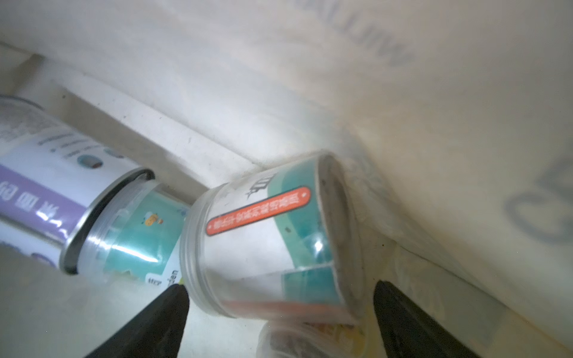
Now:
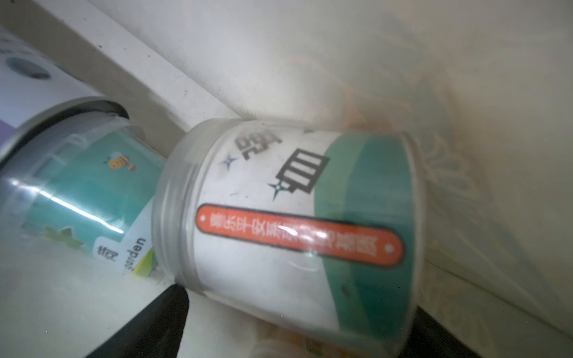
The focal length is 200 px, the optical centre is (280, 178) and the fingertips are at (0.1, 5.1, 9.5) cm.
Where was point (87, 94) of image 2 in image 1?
[128, 169]
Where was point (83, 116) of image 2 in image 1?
[128, 186]
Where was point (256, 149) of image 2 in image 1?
[241, 184]
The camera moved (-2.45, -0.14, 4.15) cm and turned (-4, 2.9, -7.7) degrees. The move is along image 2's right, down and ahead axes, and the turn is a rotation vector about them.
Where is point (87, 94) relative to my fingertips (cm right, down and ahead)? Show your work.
Same point in image 1: (128, 169)
Lens distortion: small, but non-square pixels can throw off triangulation
Estimated depth ≈ 8.4 cm
Right of the camera ≈ -8.1 cm
Down from the camera ≈ -3.3 cm
From the fingertips = (right, down, depth) − fingertips = (-8.1, -3.3, 8.4) − (0.1, 5.1, 9.5) = (-8.2, -8.4, -1.1) cm
Between the fingers? no
